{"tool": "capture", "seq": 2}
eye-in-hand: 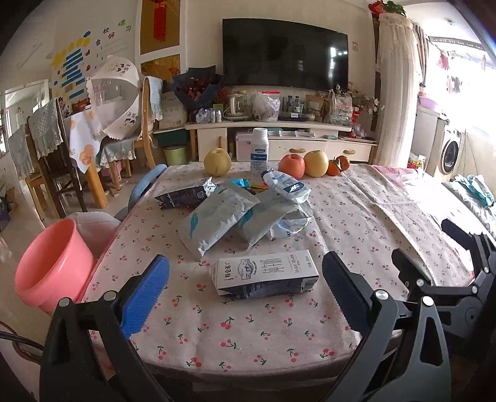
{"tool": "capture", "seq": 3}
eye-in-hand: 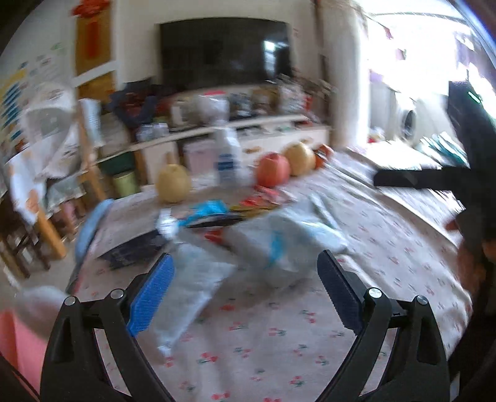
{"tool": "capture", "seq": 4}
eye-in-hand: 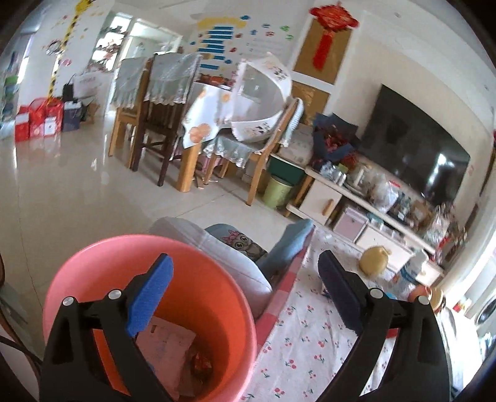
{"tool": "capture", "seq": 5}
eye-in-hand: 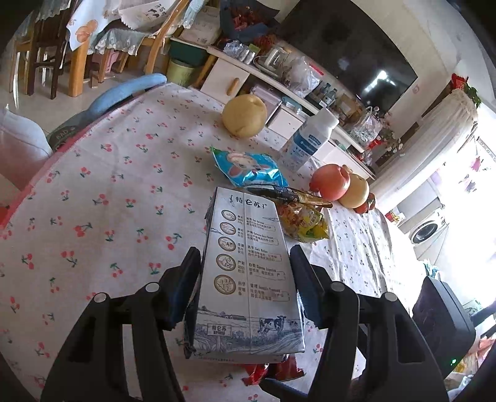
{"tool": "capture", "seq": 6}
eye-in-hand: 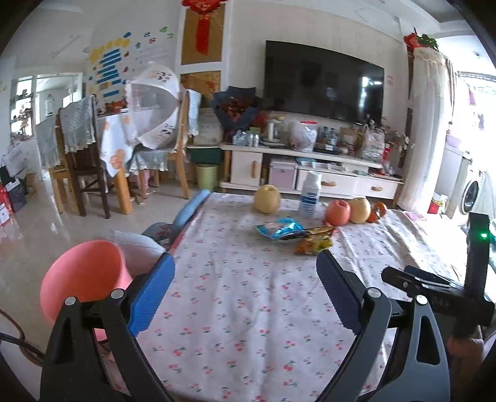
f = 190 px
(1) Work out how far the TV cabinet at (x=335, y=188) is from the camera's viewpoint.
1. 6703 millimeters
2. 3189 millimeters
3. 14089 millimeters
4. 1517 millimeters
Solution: 4. 1517 millimeters
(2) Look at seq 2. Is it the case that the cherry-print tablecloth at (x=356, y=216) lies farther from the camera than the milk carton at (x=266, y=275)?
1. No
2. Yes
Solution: 2. Yes
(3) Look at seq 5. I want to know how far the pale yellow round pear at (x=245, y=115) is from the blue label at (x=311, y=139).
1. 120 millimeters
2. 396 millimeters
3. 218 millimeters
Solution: 1. 120 millimeters
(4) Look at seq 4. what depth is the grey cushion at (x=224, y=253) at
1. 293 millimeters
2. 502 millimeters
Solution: 1. 293 millimeters
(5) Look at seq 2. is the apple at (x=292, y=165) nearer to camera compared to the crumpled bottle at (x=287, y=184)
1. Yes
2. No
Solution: 2. No
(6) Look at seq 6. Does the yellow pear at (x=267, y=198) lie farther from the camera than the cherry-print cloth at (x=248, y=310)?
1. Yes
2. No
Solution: 1. Yes
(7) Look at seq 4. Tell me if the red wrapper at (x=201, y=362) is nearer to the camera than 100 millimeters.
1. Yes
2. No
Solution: 2. No
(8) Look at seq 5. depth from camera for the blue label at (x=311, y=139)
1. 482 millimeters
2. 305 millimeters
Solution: 2. 305 millimeters
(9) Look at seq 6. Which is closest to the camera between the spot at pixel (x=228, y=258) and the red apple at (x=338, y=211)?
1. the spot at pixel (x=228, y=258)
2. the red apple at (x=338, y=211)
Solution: 1. the spot at pixel (x=228, y=258)
